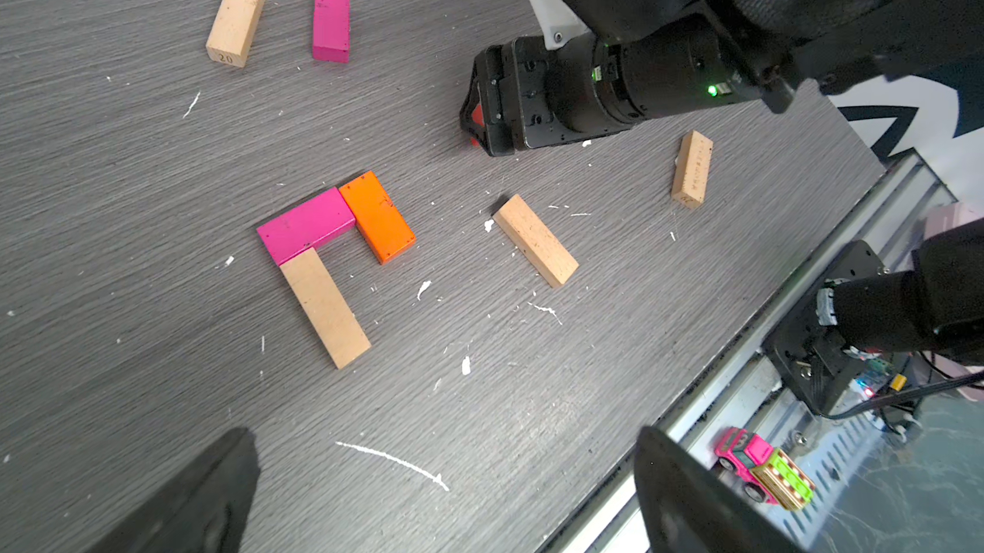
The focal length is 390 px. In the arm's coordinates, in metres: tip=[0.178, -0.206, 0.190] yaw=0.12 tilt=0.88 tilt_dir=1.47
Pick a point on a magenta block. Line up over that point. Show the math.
Magenta block: pixel (306, 225)
Going straight down, the gripper lands at: (366, 420)
Gap right in the image ≈ -0.050 m
Gap up in the image ≈ 0.116 m
Image right, in the arm's axes = (cos(yaw), sin(yaw)) = (cos(0.12), sin(0.12)) = (0.993, 0.120)
Image up, in the arm's axes = (-sin(yaw), cos(yaw)) = (-0.120, 0.993)
Move = gap right × image right + gap up × image up = -0.050 × (0.993, 0.120) + 0.116 × (-0.120, 0.993) = (-0.064, 0.109) m
Goal = tip + move = (0.178, -0.206) + (-0.064, 0.109) = (0.114, -0.097) m
Length of the move = √((-0.064)² + 0.109²) = 0.126 m
Lined up before moving (within 0.02 m)? 0.126 ≥ 0.02, so no
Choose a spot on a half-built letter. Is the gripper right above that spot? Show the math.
Half-built letter: pixel (316, 283)
Going straight down, the gripper lands at: (366, 420)
Gap right in the image ≈ -0.040 m
Gap up in the image ≈ 0.078 m
Image right, in the arm's axes = (cos(yaw), sin(yaw)) = (cos(0.12), sin(0.12)) = (0.993, 0.120)
Image up, in the arm's axes = (-sin(yaw), cos(yaw)) = (-0.120, 0.993)
Move = gap right × image right + gap up × image up = -0.040 × (0.993, 0.120) + 0.078 × (-0.120, 0.993) = (-0.049, 0.073) m
Goal = tip + move = (0.178, -0.206) + (-0.049, 0.073) = (0.129, -0.133) m
Length of the move = √((-0.049)² + 0.073²) = 0.088 m
Lined up (within 0.02 m)? 0.088 ≥ 0.02, so no
